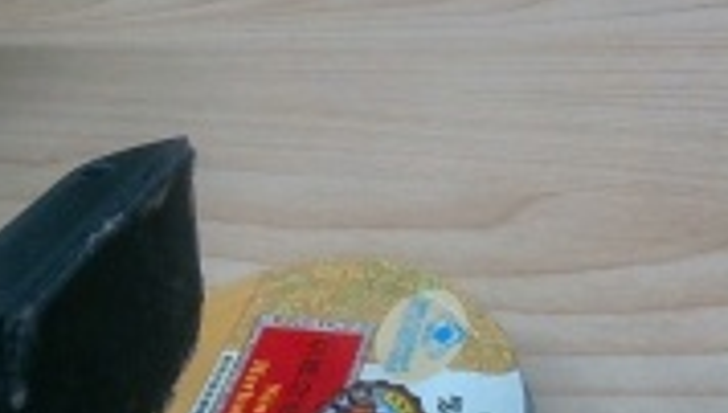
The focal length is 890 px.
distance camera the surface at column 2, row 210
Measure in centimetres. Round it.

About 24 centimetres.

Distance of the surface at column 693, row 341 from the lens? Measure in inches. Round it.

About 6 inches.

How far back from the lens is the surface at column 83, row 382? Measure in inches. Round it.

About 3 inches.

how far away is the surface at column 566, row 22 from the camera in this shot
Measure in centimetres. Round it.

About 26 centimetres.

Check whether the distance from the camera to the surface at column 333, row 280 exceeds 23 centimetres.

No.

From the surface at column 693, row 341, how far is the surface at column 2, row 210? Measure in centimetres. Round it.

About 17 centimetres.

